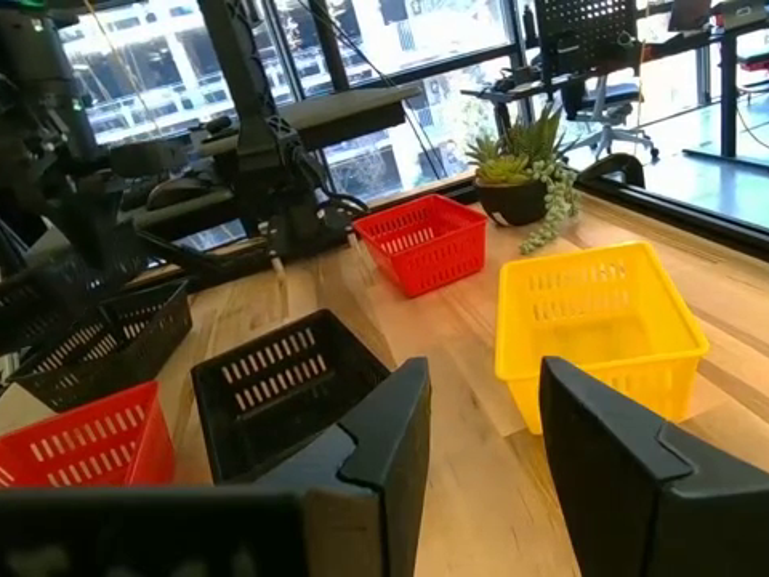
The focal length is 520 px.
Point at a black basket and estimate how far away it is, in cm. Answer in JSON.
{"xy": [63, 383], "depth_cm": 41.5}
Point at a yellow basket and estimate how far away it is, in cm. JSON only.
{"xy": [593, 310], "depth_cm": 41.2}
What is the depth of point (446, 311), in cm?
47.5
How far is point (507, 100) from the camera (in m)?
2.472
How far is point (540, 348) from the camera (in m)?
0.395
